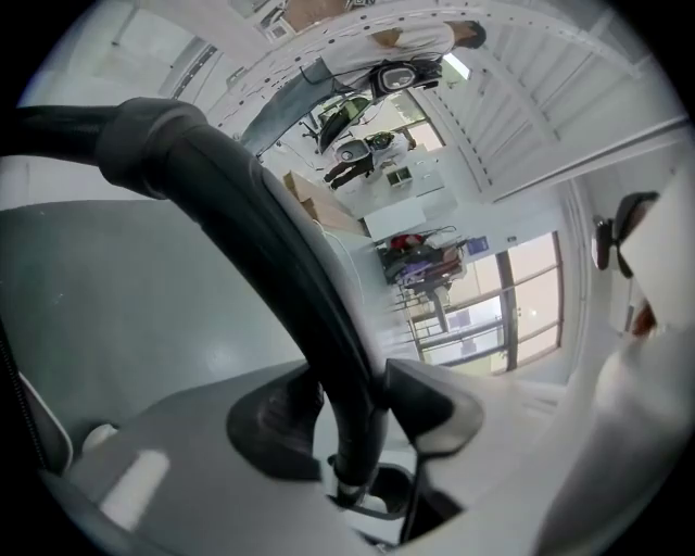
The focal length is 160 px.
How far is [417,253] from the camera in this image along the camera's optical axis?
108.32 inches

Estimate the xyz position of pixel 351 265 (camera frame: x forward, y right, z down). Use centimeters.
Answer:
(133.1, 0.6, -11.3)

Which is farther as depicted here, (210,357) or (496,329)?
(496,329)

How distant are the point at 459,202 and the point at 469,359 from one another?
13.770 ft

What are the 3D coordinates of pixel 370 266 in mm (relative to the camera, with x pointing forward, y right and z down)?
(2060, 257, -161)

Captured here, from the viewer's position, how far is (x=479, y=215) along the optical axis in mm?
2843

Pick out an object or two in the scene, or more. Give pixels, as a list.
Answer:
- thicker cuff (151, 130)
- black curved handle (255, 235)

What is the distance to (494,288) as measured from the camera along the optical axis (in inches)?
132.35

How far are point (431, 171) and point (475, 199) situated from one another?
118.8 centimetres

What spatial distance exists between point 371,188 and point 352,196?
408 mm

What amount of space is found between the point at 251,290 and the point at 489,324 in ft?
16.99

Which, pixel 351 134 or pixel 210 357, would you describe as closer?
pixel 210 357

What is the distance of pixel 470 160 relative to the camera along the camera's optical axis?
2.57 m

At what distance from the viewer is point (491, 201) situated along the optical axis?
8.310 ft

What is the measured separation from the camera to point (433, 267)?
9.663ft

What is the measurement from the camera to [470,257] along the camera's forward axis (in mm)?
3076

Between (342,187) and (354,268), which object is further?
(342,187)

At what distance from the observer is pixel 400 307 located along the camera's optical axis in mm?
3206
